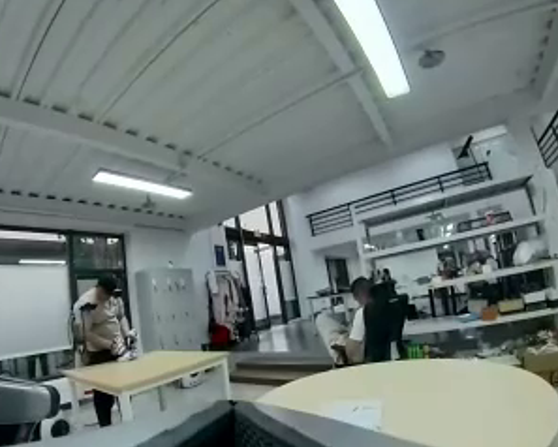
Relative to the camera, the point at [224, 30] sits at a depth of 1758 millimetres.
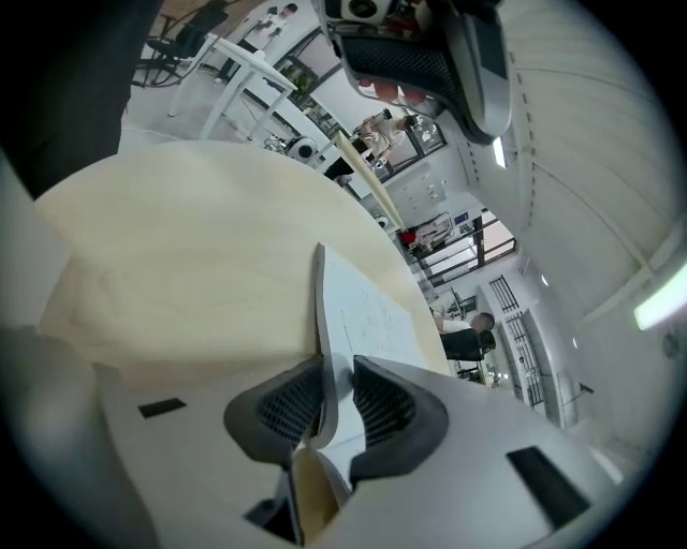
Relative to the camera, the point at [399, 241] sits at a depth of 4251 millimetres.
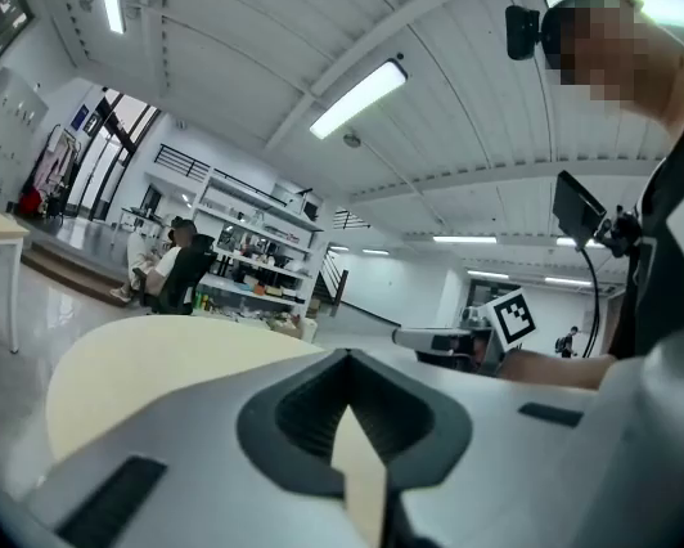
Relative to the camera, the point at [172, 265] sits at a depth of 1390 millimetres.
